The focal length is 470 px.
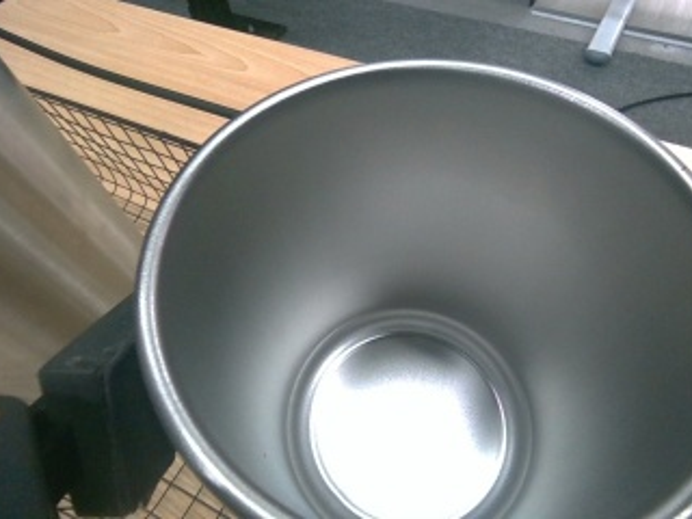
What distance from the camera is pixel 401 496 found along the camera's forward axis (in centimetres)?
10.2

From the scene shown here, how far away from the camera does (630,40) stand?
1.372 metres

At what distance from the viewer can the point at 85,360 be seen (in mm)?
65

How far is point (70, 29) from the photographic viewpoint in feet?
1.452

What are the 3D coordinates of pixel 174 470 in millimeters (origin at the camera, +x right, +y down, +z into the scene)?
(-76, 93, 214)

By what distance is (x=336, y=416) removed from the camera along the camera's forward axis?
0.117 metres

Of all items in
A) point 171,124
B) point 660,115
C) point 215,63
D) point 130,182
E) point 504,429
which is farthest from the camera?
point 660,115

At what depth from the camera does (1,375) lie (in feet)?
0.600

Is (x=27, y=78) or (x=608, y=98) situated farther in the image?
(x=608, y=98)

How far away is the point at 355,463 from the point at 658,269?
0.247 ft

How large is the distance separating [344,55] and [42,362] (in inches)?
56.39

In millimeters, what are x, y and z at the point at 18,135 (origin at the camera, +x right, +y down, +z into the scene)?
(-95, -36, 144)

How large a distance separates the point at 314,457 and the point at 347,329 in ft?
0.106

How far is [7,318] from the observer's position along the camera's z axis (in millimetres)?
164

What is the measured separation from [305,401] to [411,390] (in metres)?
0.027

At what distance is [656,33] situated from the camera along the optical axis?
1376 millimetres

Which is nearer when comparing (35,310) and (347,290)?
(347,290)

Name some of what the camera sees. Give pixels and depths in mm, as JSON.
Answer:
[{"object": "open cup", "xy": [444, 325], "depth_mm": 126}]
